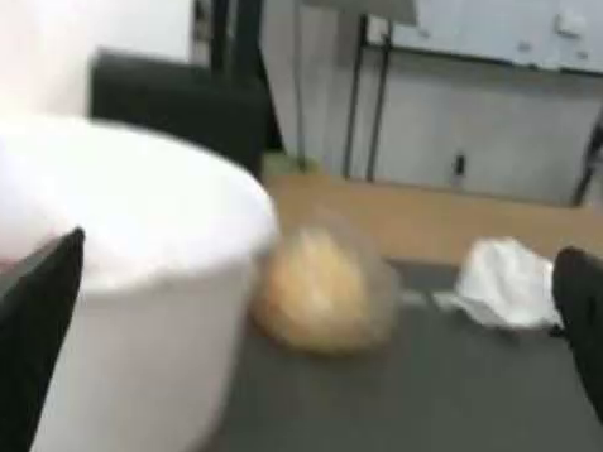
(1) Estimate the distance between the camera and pixel x=305, y=383. Measure in centimeters.
Solution: 38.4
(2) How far away does pixel x=283, y=25 sit from the point where this was shot? Measure in centimeters.
Solution: 305.8
(3) Along the viewing direction, how far away is pixel x=295, y=418? Measure in centimeters.
Solution: 35.1
(4) Check which of pixel x=355, y=279 and pixel x=357, y=82 is farther from the camera.
Solution: pixel x=357, y=82
(5) Looking at this photo, what's the depth of pixel x=200, y=416? Measure in centimeters.
Solution: 29.0
